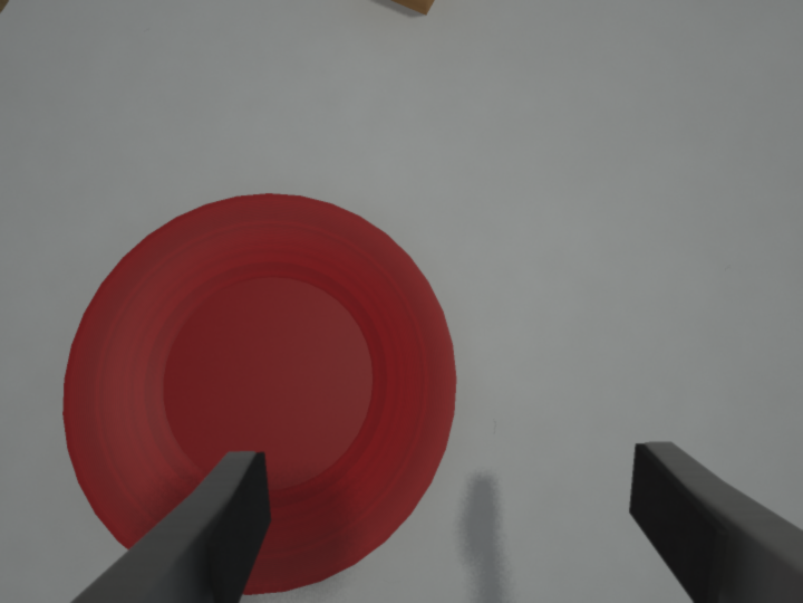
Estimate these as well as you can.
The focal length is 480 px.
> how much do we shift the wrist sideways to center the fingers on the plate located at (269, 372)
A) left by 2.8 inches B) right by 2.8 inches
A) left by 2.8 inches
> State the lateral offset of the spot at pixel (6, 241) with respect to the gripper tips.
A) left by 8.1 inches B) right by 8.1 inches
A) left by 8.1 inches
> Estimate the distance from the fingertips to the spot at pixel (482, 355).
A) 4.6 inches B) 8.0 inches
A) 4.6 inches
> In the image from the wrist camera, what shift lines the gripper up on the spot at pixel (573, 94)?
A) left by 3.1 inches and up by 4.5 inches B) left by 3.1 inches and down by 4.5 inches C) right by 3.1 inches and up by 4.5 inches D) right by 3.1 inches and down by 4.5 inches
C) right by 3.1 inches and up by 4.5 inches
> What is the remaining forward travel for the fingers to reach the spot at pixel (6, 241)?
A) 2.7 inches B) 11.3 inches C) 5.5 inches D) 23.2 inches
C) 5.5 inches
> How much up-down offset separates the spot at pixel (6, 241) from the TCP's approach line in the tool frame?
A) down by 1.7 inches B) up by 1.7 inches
B) up by 1.7 inches
